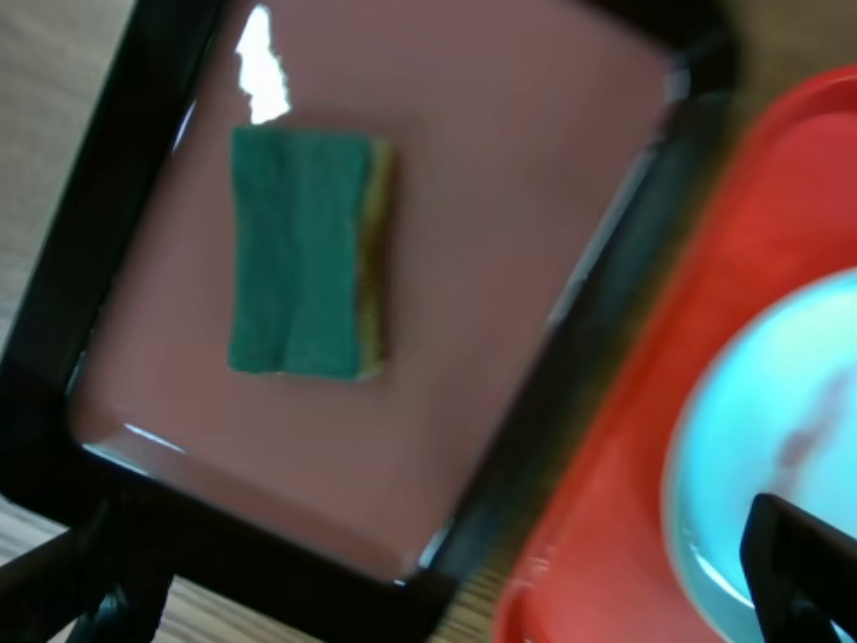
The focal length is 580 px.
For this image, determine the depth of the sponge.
20.7 cm
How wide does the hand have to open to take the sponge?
5.5 cm
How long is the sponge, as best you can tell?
8.9 cm
